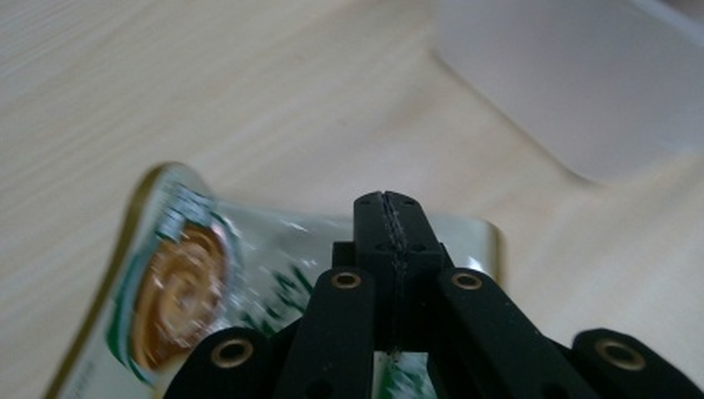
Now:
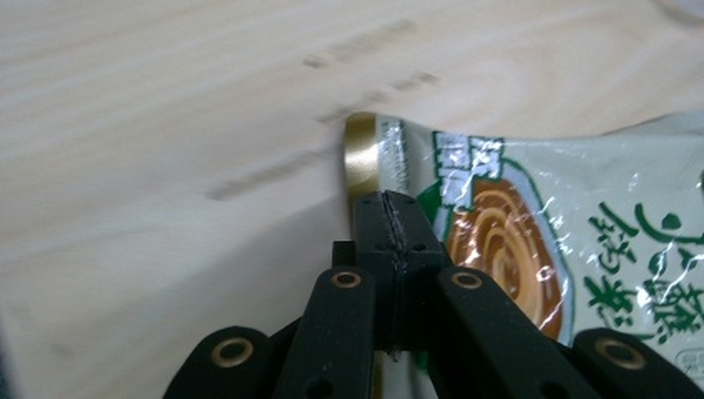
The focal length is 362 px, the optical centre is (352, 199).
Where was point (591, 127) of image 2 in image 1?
hidden
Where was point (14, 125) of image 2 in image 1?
out of view
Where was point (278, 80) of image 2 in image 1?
hidden
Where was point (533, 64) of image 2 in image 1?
hidden
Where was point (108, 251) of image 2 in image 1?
out of view
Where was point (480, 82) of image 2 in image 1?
hidden
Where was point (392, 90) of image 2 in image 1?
hidden
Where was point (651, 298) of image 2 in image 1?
out of view
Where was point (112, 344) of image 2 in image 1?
out of view
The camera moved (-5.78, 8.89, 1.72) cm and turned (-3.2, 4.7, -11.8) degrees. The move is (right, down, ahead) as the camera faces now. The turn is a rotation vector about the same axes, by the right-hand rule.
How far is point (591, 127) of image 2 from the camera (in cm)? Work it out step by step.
In image 1: hidden, so can't triangulate
Depth by eye ≈ 14.8 cm
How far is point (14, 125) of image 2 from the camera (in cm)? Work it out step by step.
In image 1: out of view, so can't triangulate
Depth by eye ≈ 11.8 cm
